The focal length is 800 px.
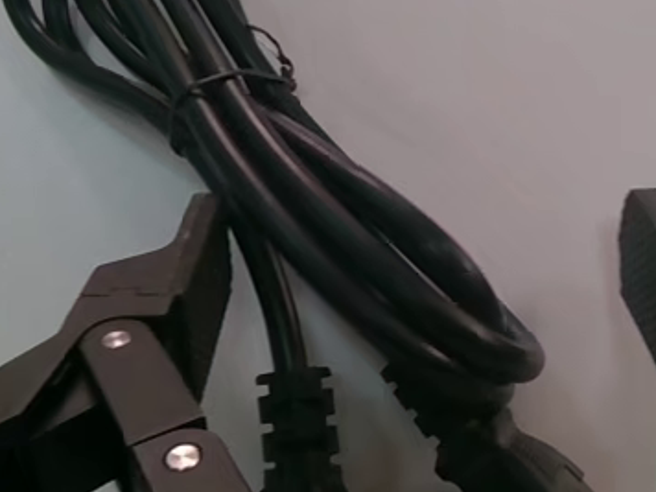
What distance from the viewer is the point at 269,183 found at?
0.481 ft

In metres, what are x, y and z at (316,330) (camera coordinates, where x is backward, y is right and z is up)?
(-0.180, -0.002, -0.019)

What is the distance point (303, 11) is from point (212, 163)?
0.214 feet

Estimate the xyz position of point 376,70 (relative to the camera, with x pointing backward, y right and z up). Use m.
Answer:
(-0.189, 0.012, 0.042)

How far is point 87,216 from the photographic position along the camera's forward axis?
187 mm

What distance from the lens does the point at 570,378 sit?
16.6cm

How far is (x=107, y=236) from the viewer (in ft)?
0.606

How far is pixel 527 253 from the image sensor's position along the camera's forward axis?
0.172 metres

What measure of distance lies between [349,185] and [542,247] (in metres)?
0.052

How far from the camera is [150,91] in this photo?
18.1 centimetres

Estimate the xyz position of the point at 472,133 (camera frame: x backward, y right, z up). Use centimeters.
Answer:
(-18.1, 3.3, 2.6)

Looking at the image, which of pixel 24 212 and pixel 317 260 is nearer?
pixel 317 260

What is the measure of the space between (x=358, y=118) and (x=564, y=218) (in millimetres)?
52

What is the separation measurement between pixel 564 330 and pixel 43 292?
0.115m

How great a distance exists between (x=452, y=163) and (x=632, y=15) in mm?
57

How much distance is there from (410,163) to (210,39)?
0.053m

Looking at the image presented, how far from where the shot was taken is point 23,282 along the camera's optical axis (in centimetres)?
18.5

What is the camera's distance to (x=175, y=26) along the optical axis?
160 mm

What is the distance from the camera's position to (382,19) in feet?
0.632
